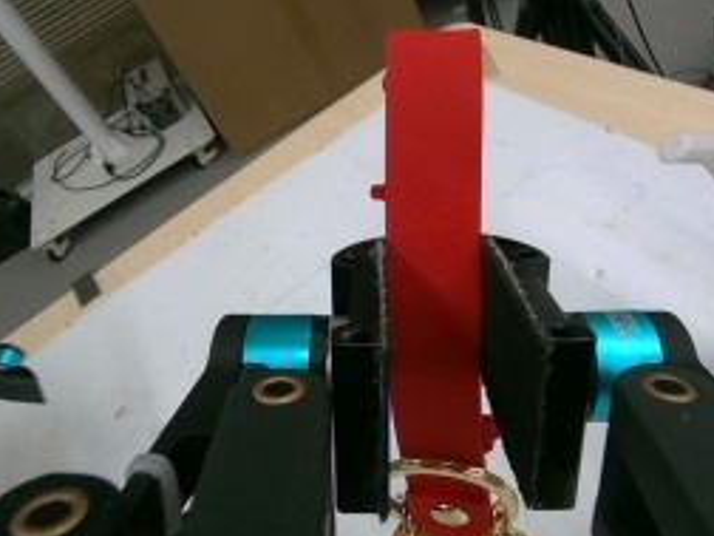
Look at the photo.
[request] How far do you reckon the point at (177, 103) is from the point at (477, 282), in cm? Round it.
[reply] Taking depth into account, the point at (177, 103) and the point at (477, 282) are 212cm apart.
[request] please estimate depth for the point at (698, 460)
Use cm. Round it.
[reply] The distance from the camera to the point at (698, 460) comes out to 6cm.
[request] Who's closer to the camera, the point at (477, 282) or the point at (177, 103)?
[reply] Comparing the point at (477, 282) with the point at (177, 103), the nearer to the camera is the point at (477, 282).
[request] Between the point at (347, 12) and the point at (661, 253), which is nearer the lens?
[reply] When the point at (661, 253) and the point at (347, 12) are compared by distance to the camera, the closer is the point at (661, 253).
